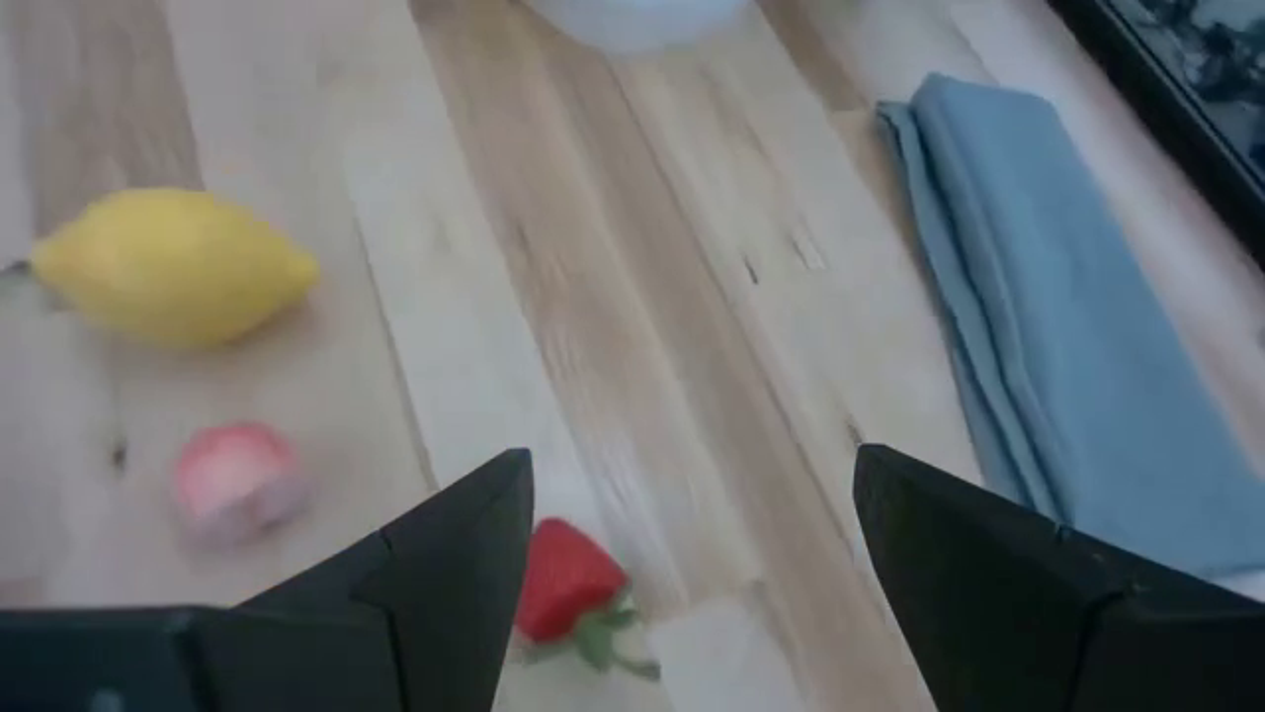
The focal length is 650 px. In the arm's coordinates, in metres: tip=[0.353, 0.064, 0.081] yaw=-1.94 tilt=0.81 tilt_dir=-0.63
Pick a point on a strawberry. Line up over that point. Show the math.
Strawberry: pixel (570, 582)
Where the gripper would land: (602, 535)
Error right in the picture ≈ -0.009 m
Error up in the picture ≈ -0.013 m
Picture right, in the arm's axes = (cos(yaw), sin(yaw)) = (cos(-1.94), sin(-1.94)) = (-0.361, -0.933)
Picture up, in the arm's axes = (-sin(yaw), cos(yaw)) = (0.933, -0.361)
Move = error right * picture right + error up * picture up = -0.009 * (-0.361, -0.933) + (-0.013) * (0.933, -0.361) = (-0.009, 0.013) m
New position = tip + move = (0.353, 0.064) + (-0.009, 0.013) = (0.344, 0.077) m
Distance to move = sqrt((-0.009)^2 + 0.013^2) = 0.016 m
Lined up before the move (within 0.02 m)? 0.016 < 0.02, so yes
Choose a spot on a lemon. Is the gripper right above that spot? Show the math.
Lemon: pixel (170, 267)
Where the gripper would land: (602, 535)
Error right in the picture ≈ -0.115 m
Error up in the picture ≈ 0.058 m
Picture right, in the arm's axes = (cos(yaw), sin(yaw)) = (cos(-1.94), sin(-1.94)) = (-0.361, -0.933)
Picture up, in the arm's axes = (-sin(yaw), cos(yaw)) = (0.933, -0.361)
Move = error right * picture right + error up * picture up = -0.115 * (-0.361, -0.933) + 0.058 * (0.933, -0.361) = (0.096, 0.086) m
New position = tip + move = (0.353, 0.064) + (0.096, 0.086) = (0.449, 0.150) m
Distance to move = sqrt(0.096^2 + 0.086^2) = 0.129 m
Lined up (within 0.02 m)? 0.129 >= 0.02, so no
